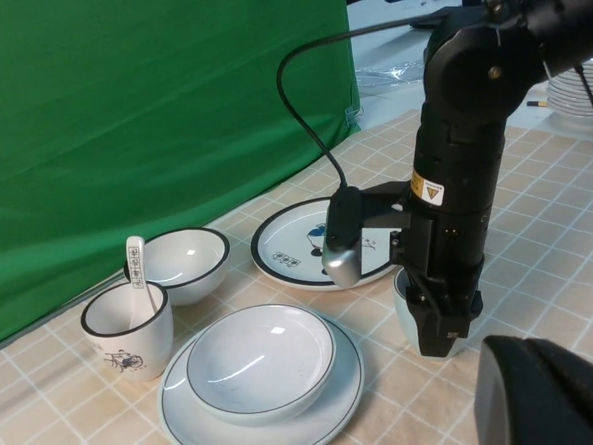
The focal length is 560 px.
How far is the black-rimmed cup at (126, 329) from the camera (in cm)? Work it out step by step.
Physical span ≈ 8.8 cm
Edge pixels: (126, 283), (128, 379)
Apparent span = √((128 - 126)² + (379 - 283)²) = 96 px
Depth = focal length · physical span / apparent span = 560 · 8.8 / 96 = 51.3 cm
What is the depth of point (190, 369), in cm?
46.5
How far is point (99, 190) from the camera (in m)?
0.649
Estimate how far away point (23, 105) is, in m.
0.564
